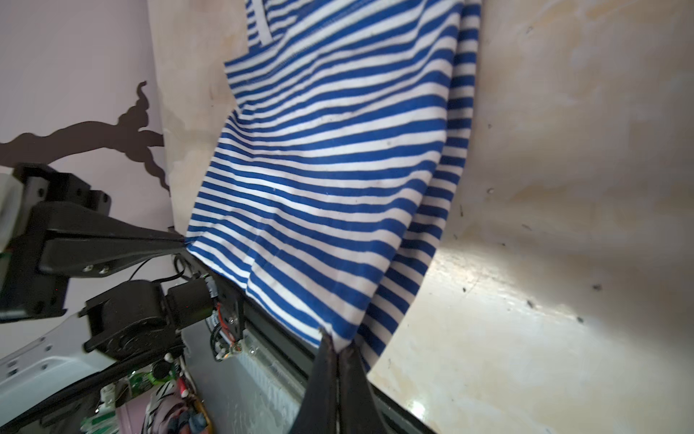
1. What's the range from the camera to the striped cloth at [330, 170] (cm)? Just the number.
16.0
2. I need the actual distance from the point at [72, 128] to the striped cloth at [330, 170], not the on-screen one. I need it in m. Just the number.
0.648
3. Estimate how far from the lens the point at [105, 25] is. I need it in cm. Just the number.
49.8
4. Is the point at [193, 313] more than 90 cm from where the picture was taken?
no
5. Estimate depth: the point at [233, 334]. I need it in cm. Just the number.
36.7
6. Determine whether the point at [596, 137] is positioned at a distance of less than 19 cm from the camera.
yes
